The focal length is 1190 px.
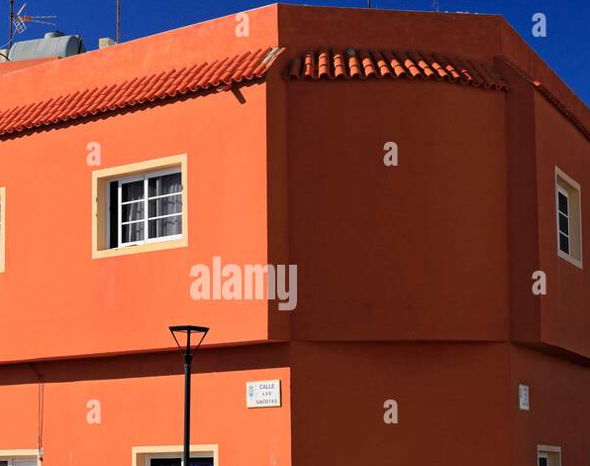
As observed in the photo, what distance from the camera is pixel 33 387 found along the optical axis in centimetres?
1935

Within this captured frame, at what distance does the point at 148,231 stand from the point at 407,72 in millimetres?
4579

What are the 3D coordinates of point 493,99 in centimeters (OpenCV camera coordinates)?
(297, -198, 1823)

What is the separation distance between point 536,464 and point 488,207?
3977 mm

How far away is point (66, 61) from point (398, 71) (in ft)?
19.6

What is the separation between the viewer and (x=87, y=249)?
1868 cm

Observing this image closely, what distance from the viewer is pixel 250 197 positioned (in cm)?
1716

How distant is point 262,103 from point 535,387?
607 cm

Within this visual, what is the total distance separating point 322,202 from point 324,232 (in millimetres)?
430

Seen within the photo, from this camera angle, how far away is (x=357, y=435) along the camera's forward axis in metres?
16.7

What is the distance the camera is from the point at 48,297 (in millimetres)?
18982

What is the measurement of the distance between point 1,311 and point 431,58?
8.01 metres

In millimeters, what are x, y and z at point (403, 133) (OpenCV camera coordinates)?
(1568, -1434, 17557)

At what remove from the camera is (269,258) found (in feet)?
55.5

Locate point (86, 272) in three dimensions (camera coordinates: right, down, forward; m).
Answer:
(-3.28, 0.61, 18.64)

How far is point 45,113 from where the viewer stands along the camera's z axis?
19.7m

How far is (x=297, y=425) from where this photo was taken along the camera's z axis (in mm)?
16540

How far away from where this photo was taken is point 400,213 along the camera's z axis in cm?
1737
